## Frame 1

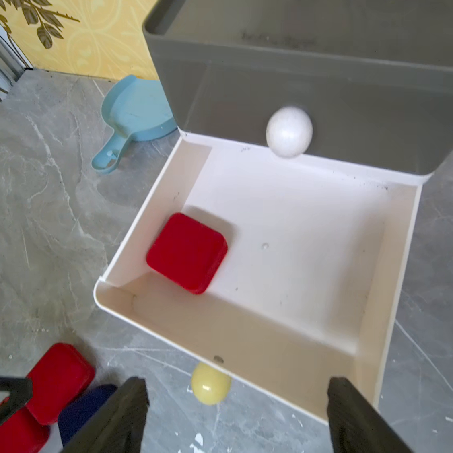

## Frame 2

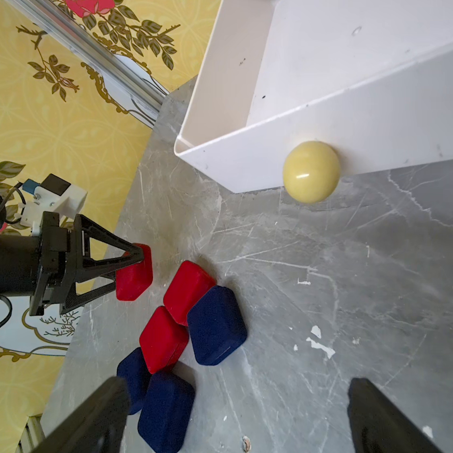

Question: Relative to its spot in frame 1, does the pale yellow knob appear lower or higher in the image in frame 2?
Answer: higher

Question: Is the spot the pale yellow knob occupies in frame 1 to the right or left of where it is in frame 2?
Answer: left

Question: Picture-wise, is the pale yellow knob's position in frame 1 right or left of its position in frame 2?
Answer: left

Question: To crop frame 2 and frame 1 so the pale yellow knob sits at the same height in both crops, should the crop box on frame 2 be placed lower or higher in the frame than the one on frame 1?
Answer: higher

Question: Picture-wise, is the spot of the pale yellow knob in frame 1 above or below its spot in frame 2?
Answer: below

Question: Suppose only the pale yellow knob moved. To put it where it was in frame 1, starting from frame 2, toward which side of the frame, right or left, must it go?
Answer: left

